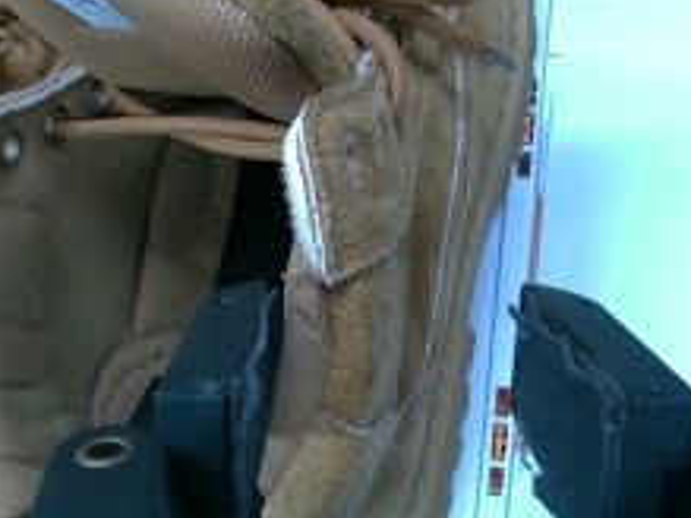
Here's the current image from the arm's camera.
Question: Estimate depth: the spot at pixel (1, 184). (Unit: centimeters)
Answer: 14.8 centimeters

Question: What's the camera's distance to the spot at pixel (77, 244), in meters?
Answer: 0.172 meters

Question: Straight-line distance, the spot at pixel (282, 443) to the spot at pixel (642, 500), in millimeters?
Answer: 45 millimeters

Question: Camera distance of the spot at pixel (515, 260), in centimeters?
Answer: 23.9 centimeters

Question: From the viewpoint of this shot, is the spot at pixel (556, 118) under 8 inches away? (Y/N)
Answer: N

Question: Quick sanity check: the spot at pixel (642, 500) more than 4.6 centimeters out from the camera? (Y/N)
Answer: Y

